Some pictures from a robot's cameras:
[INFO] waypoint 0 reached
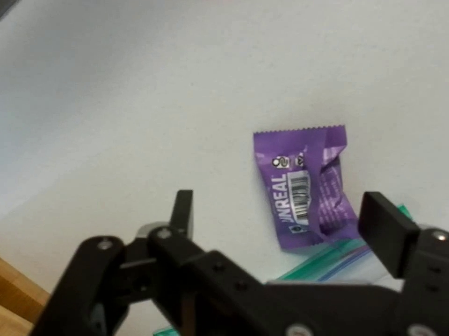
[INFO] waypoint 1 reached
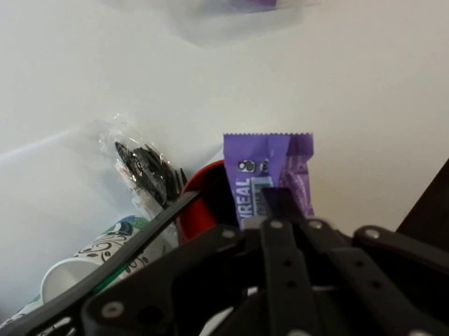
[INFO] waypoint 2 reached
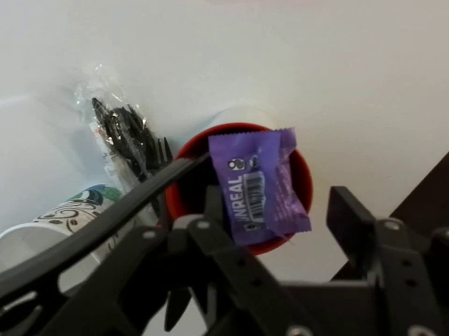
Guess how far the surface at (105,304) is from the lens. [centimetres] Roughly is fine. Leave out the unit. 8
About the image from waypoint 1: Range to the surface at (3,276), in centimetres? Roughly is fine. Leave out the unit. 42
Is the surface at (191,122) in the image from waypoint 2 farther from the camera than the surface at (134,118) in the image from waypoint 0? yes
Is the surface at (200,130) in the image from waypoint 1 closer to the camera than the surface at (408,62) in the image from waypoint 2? no
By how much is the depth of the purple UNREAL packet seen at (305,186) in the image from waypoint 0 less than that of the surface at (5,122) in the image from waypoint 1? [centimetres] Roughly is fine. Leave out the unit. 17
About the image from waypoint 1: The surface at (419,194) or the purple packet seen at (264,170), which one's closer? purple packet seen at (264,170)
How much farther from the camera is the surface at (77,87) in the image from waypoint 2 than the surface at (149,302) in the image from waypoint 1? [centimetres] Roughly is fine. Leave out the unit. 21
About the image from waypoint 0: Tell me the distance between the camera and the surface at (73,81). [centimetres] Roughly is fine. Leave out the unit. 19
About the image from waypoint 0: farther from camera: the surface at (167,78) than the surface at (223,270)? yes
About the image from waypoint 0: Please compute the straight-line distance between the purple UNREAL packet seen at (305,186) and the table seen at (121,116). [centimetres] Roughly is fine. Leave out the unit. 11
